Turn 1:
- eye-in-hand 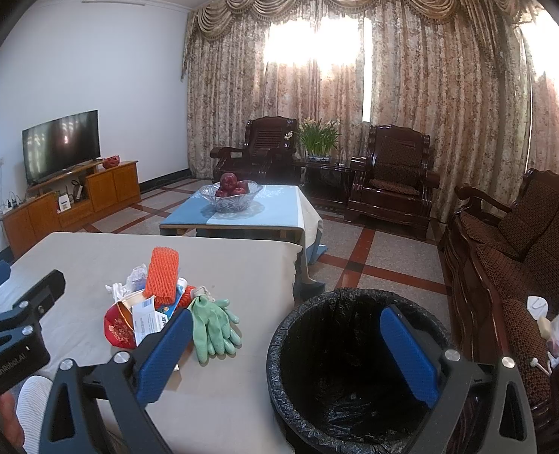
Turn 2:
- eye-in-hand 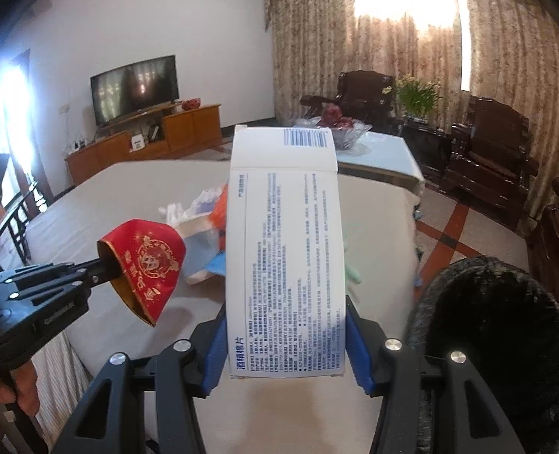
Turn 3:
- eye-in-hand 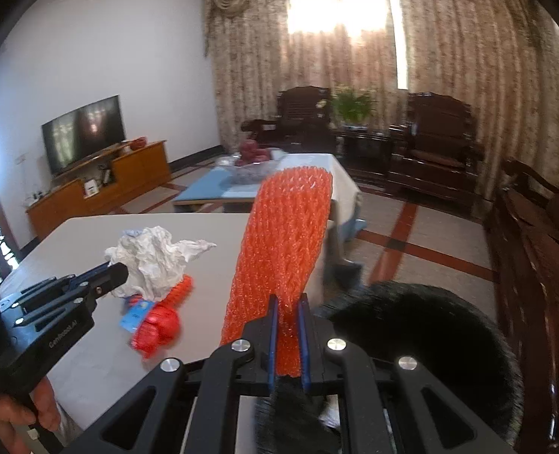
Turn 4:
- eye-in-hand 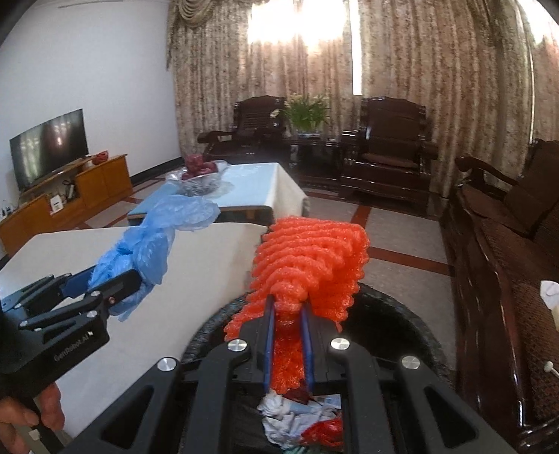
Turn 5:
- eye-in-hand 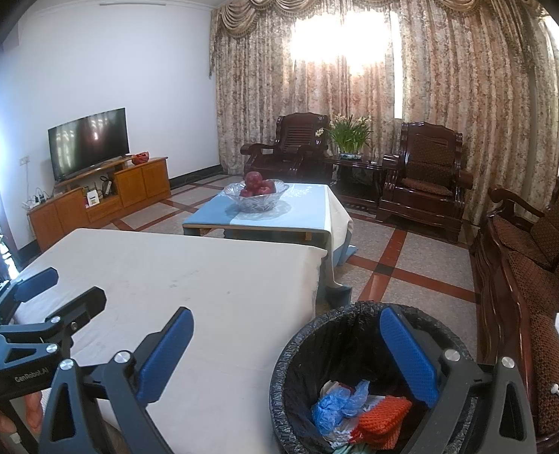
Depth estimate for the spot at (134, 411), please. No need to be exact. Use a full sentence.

Looking through the camera, the spot at (134, 411) is about 4 cm away.

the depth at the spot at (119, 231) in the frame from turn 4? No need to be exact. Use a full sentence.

From the look of it, the spot at (119, 231) in the frame from turn 4 is 64 cm from the camera.

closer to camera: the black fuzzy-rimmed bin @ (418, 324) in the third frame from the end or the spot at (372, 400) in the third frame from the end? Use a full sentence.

Out of the black fuzzy-rimmed bin @ (418, 324) in the third frame from the end and the spot at (372, 400) in the third frame from the end, closest to the camera is the spot at (372, 400) in the third frame from the end.

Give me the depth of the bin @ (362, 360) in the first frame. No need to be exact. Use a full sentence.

Relative to the camera, the bin @ (362, 360) in the first frame sits at a depth of 45 cm.

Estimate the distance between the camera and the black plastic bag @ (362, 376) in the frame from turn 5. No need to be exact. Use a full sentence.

Looking through the camera, the black plastic bag @ (362, 376) in the frame from turn 5 is about 41 cm away.

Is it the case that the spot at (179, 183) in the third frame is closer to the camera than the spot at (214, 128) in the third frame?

yes

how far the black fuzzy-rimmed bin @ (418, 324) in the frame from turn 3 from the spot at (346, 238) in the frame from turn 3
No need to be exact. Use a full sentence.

The Euclidean distance from the black fuzzy-rimmed bin @ (418, 324) in the frame from turn 3 to the spot at (346, 238) in the frame from turn 3 measures 95 cm.

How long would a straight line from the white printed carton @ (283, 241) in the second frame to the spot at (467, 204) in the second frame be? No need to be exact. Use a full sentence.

distance from the white printed carton @ (283, 241) in the second frame to the spot at (467, 204) in the second frame is roughly 205 cm

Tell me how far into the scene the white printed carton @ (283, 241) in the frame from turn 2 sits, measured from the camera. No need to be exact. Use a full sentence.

Looking through the camera, the white printed carton @ (283, 241) in the frame from turn 2 is about 11 cm away.

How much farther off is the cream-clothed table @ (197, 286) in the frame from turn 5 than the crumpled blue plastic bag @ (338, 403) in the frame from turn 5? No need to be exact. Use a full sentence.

Along the optical axis, the cream-clothed table @ (197, 286) in the frame from turn 5 is offset behind the crumpled blue plastic bag @ (338, 403) in the frame from turn 5 by 18 cm.

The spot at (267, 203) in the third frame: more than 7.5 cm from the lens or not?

yes

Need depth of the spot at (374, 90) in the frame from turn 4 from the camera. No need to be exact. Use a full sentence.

The z-distance from the camera to the spot at (374, 90) in the frame from turn 4 is 210 cm.

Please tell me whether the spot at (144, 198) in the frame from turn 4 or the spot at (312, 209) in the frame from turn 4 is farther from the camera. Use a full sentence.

Out of the spot at (144, 198) in the frame from turn 4 and the spot at (312, 209) in the frame from turn 4, the one further from the camera is the spot at (144, 198) in the frame from turn 4.

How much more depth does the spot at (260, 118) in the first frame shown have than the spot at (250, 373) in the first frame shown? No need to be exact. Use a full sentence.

The depth gap between the spot at (250, 373) in the first frame shown and the farther spot at (260, 118) in the first frame shown is 262 cm.

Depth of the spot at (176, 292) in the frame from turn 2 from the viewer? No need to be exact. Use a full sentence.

The distance from the camera to the spot at (176, 292) in the frame from turn 2 comes out to 27 cm.

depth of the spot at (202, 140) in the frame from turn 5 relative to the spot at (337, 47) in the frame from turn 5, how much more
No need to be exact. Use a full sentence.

Along the optical axis, the spot at (202, 140) in the frame from turn 5 is offset behind the spot at (337, 47) in the frame from turn 5 by 153 cm.

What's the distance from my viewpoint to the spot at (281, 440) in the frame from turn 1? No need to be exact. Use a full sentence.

The distance from the camera to the spot at (281, 440) in the frame from turn 1 comes out to 21 cm.

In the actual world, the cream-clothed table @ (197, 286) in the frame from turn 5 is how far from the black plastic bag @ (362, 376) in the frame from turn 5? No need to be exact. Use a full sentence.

The black plastic bag @ (362, 376) in the frame from turn 5 lies at a distance from the cream-clothed table @ (197, 286) in the frame from turn 5 of about 44 cm.

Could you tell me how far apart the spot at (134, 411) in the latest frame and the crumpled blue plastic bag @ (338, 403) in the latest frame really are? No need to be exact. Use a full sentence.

Measured point to point, the spot at (134, 411) in the latest frame and the crumpled blue plastic bag @ (338, 403) in the latest frame are 44 cm apart.

